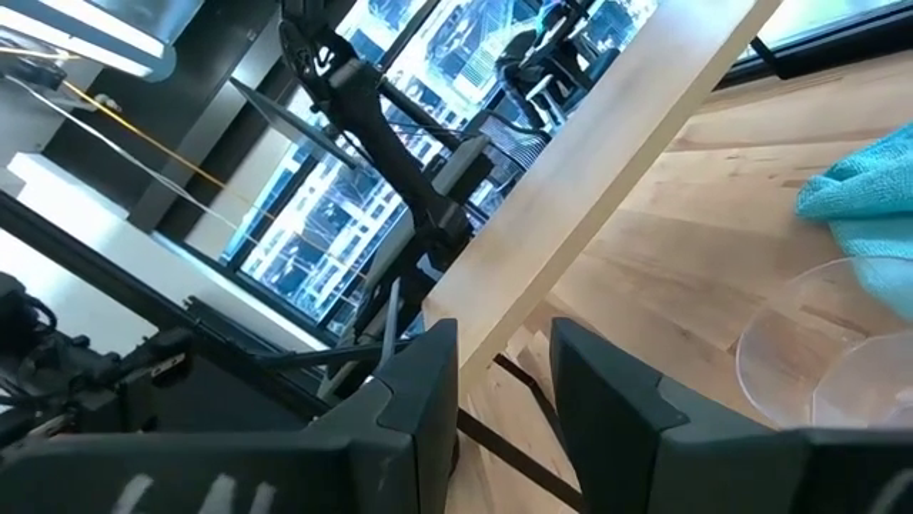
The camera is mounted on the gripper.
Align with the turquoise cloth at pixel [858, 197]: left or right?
Right.
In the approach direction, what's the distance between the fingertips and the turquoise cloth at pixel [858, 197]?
About 16.5 cm.
